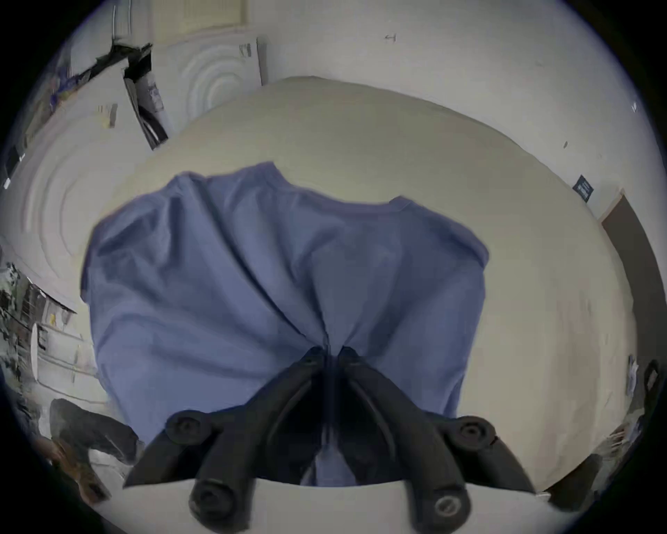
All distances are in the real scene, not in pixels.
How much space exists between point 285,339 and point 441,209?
0.21m

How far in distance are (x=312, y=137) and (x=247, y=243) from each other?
0.21 metres

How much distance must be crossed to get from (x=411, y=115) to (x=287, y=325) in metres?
0.55

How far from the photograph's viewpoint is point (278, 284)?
0.507 ft

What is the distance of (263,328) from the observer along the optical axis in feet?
0.48

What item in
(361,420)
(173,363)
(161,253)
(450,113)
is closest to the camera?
(361,420)

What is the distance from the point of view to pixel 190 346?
0.14 m

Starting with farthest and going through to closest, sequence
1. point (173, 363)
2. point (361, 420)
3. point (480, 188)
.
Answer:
point (480, 188)
point (173, 363)
point (361, 420)

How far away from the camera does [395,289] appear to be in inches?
6.39

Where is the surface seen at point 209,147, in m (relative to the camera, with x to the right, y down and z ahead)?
(-0.220, -0.214, 0.260)

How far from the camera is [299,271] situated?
0.16m

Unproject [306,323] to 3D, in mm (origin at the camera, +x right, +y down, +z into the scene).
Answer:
(-20, 42, 144)

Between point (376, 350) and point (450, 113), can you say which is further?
point (450, 113)

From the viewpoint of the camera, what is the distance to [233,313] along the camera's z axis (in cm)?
15.3

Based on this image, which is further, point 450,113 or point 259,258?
point 450,113

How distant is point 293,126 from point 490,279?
14.88 inches

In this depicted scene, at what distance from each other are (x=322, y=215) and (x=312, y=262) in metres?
0.05

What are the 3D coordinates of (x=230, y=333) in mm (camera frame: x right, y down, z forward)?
(-87, 55, 145)

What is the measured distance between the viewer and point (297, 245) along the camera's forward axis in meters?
0.17

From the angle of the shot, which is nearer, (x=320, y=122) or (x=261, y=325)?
(x=261, y=325)

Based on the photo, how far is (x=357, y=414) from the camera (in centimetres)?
6.8

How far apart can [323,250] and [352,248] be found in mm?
26

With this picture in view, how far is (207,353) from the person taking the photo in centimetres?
13.7
